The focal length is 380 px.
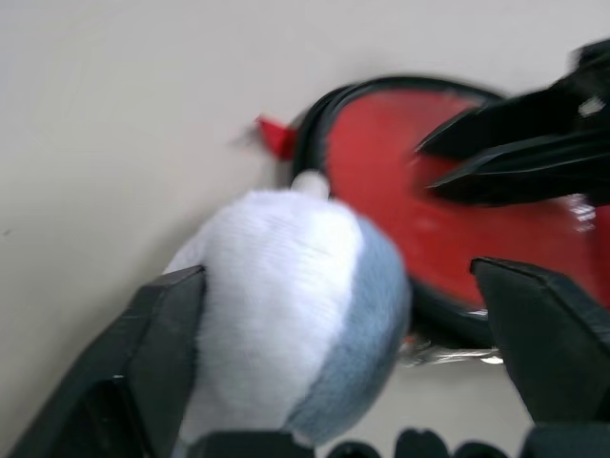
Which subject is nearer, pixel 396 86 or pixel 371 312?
pixel 371 312

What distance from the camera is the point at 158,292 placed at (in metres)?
0.076

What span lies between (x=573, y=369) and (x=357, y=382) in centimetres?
4.3

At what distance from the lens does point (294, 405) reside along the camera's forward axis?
0.083 metres

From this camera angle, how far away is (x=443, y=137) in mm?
179

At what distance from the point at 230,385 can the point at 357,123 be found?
14.1 cm

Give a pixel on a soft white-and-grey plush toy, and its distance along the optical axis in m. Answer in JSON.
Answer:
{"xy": [287, 305], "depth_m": 0.087}

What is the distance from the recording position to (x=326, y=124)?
17.6 centimetres

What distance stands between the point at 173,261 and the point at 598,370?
0.305ft

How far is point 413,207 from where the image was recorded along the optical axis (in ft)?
0.540

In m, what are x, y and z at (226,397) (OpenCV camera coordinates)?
(-0.017, 0.037, 0.082)

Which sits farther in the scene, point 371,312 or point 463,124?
point 463,124

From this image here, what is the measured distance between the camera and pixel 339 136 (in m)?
0.176

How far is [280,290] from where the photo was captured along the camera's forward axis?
88 mm

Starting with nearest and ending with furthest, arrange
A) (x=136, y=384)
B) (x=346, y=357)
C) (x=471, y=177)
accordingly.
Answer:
(x=136, y=384), (x=346, y=357), (x=471, y=177)

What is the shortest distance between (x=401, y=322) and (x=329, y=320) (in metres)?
0.024

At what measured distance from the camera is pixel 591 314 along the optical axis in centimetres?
6.6

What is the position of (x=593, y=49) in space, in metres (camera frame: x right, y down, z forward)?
(0.119, -0.075, 0.153)
